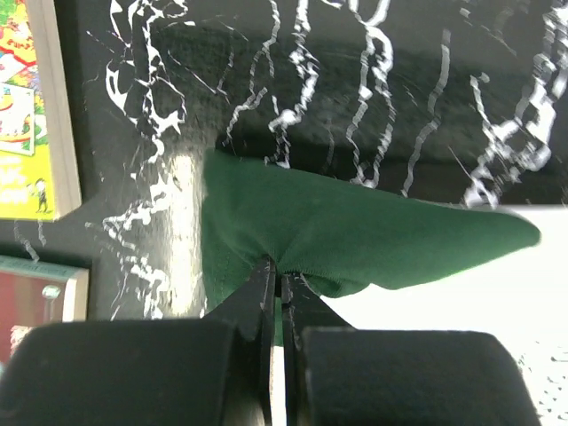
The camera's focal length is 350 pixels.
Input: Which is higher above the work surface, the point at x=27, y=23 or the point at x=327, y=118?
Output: the point at x=27, y=23
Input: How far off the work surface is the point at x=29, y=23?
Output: ~0.027 m
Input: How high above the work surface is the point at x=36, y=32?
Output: ~0.023 m
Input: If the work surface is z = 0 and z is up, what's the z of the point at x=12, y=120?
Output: ~0.028 m
